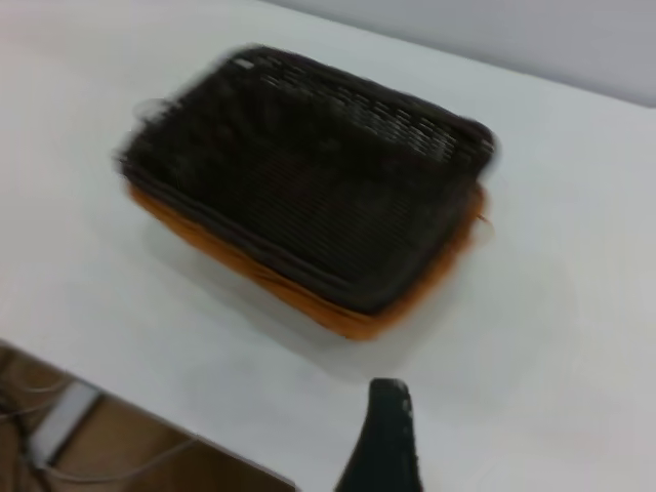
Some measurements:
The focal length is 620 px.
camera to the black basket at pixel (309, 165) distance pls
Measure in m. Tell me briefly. Maybe 0.674 meters.
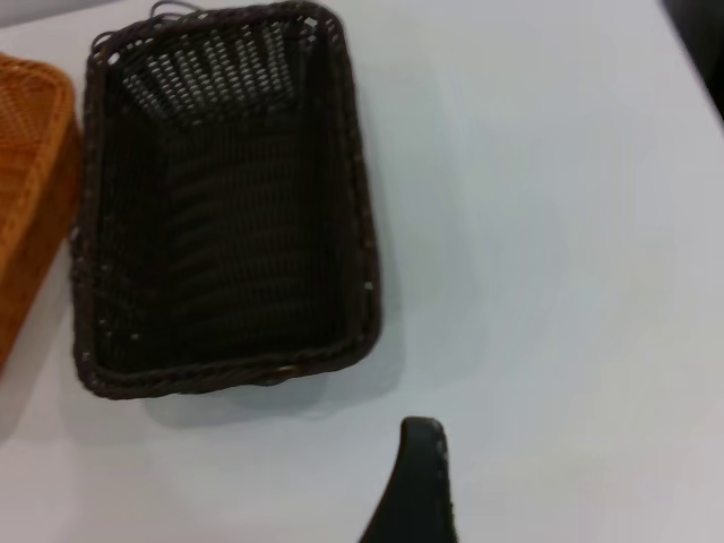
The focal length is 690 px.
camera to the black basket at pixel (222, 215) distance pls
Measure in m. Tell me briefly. Maybe 0.592 meters.
